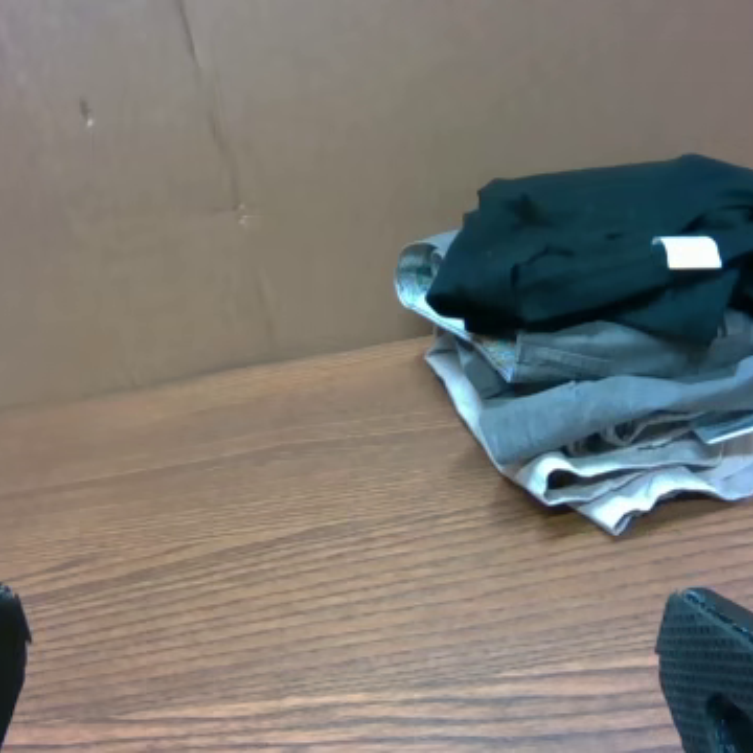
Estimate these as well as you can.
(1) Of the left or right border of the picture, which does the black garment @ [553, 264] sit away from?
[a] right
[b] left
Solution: [b] left
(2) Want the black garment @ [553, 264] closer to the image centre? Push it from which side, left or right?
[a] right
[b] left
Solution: [a] right
